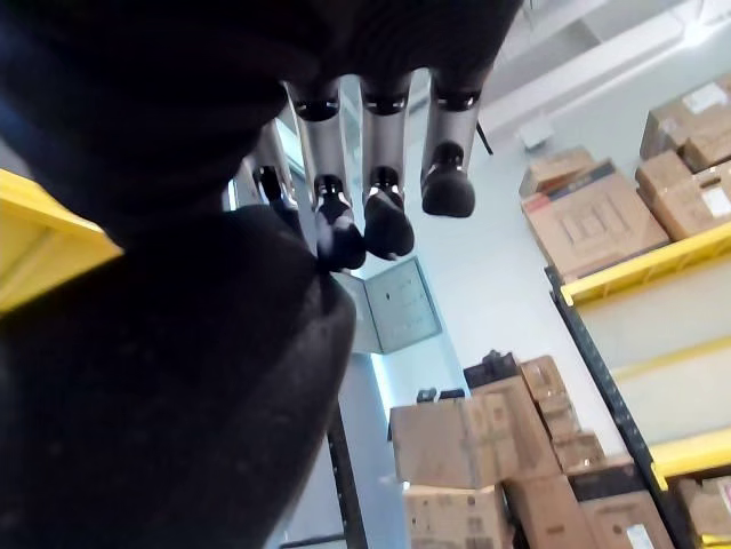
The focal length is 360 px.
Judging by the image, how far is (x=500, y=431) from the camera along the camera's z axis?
1215mm

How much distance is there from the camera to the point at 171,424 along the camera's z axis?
0.065 meters

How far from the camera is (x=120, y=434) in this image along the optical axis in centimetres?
6.0

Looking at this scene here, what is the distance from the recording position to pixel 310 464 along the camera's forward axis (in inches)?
3.30

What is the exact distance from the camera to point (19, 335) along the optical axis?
62 mm

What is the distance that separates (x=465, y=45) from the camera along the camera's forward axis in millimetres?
86

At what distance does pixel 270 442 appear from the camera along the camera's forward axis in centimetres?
7.6

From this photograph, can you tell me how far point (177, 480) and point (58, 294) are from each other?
42 millimetres

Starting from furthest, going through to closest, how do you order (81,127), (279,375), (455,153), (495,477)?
1. (495,477)
2. (455,153)
3. (279,375)
4. (81,127)

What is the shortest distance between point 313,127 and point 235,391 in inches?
4.13

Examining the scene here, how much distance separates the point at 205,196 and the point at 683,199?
179.3cm

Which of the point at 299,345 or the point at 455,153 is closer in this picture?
the point at 299,345

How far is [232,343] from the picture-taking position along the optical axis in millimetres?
77

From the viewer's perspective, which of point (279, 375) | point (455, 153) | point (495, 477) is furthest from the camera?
point (495, 477)

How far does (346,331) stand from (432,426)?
1231 millimetres

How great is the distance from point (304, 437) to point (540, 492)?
1.379 meters

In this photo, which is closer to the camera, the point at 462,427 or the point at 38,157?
the point at 38,157

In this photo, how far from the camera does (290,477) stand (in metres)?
0.078

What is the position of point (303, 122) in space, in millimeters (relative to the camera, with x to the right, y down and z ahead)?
(-17, -65, 140)

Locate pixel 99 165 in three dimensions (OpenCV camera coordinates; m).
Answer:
(-0.044, -0.022, 0.064)

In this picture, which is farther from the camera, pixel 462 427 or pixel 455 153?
pixel 462 427

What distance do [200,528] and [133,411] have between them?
0.123 feet

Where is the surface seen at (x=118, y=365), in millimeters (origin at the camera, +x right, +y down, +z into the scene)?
(-40, 13, 64)
